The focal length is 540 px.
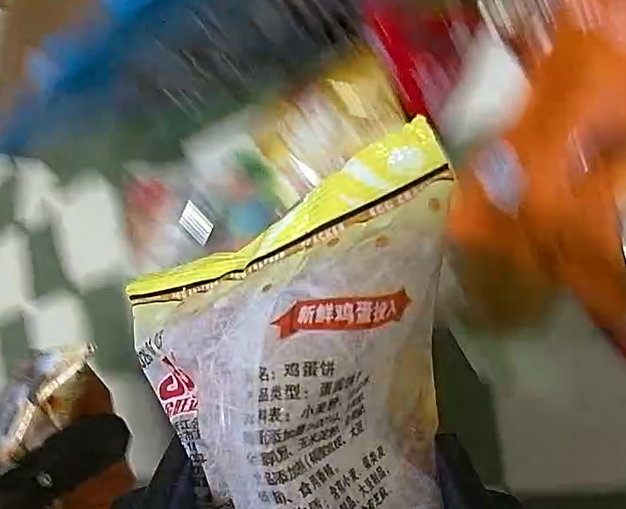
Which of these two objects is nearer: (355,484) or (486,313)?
(355,484)

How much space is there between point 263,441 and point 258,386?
10mm

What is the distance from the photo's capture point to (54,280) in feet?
1.430

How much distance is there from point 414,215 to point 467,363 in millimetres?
144

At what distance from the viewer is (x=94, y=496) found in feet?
0.670

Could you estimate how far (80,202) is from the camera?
0.417m

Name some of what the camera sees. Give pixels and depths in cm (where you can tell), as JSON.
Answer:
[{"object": "panda snack bag", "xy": [57, 404]}, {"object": "yellow-topped egg biscuit bag", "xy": [320, 413], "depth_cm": 9.1}, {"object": "orange bag", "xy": [600, 150]}]

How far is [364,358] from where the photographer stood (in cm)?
9.2

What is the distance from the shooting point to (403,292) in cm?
9.3

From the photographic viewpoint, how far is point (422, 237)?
0.092 metres

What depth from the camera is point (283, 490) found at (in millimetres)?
91

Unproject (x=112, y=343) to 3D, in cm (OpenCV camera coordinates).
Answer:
(-14.9, 6.4, 37.7)

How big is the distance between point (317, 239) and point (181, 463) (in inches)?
2.02

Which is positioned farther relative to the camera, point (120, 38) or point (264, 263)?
point (120, 38)

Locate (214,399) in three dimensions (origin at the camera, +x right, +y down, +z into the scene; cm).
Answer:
(-1.8, 2.6, 9.5)

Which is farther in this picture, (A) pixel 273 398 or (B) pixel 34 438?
(B) pixel 34 438

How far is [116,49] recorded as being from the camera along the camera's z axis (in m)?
0.190

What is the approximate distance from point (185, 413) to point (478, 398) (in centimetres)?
15.1
